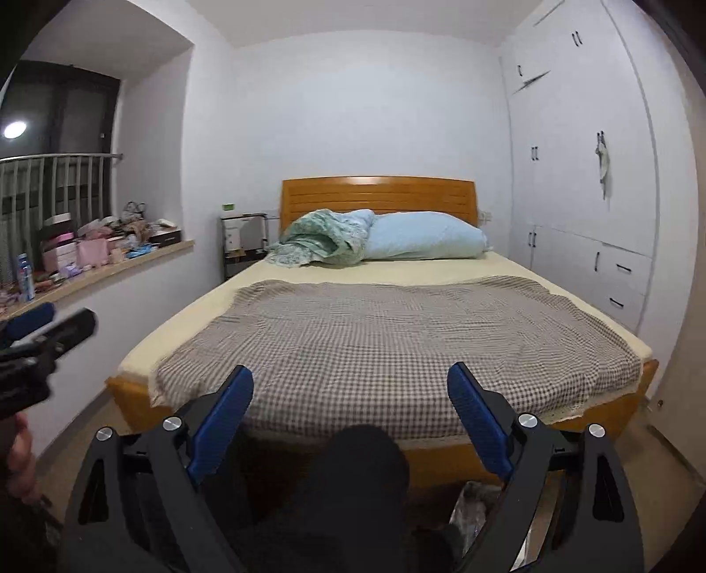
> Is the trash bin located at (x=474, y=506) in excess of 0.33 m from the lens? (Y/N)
Y
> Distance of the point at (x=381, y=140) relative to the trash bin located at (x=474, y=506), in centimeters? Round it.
Approximately 252 cm
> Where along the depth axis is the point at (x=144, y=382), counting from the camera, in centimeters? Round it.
Approximately 49 cm
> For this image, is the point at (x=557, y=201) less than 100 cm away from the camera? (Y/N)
N
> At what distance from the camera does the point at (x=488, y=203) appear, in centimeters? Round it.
Approximately 226 cm
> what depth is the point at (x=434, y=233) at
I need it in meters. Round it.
Approximately 1.67 m
